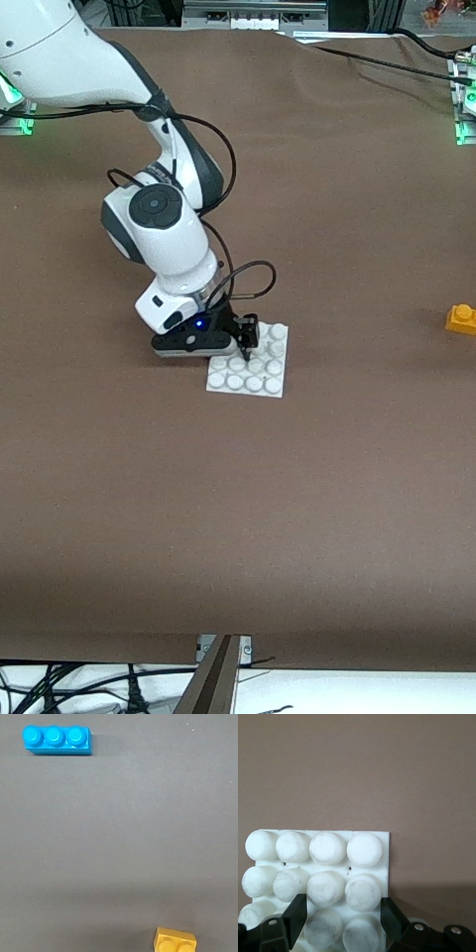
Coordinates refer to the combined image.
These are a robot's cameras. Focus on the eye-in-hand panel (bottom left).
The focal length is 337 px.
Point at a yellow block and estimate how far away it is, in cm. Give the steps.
Pixel: (176, 944)
Opposite edges: (154, 940), (196, 948)
Span in pixels = √((196 - 154)² + (948 - 940)²) = 43 px
Real span ≈ 6.6 cm
Distance = focal length · real span / span in pixels = 337 · 6.6 / 43 = 51.7 cm
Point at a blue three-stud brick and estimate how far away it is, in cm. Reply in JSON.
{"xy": [56, 739], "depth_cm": 47.6}
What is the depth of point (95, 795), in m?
0.536
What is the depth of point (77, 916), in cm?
55.8
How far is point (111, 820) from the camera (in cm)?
54.0
